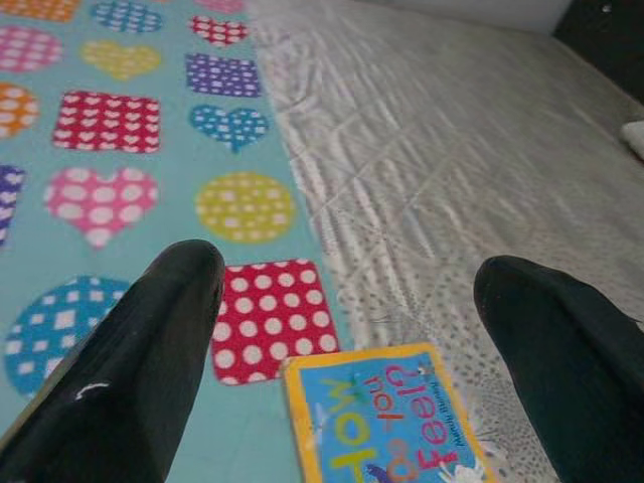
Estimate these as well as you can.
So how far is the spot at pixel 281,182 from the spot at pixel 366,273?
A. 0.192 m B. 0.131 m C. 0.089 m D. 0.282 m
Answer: A
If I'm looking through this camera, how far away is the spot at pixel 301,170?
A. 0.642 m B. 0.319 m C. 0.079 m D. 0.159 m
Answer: A
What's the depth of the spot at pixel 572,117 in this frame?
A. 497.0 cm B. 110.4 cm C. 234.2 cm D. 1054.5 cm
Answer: B
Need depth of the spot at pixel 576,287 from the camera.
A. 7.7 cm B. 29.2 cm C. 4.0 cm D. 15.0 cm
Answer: A
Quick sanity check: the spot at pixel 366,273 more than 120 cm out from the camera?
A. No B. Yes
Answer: A
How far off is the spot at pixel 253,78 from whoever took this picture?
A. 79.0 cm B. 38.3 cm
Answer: A
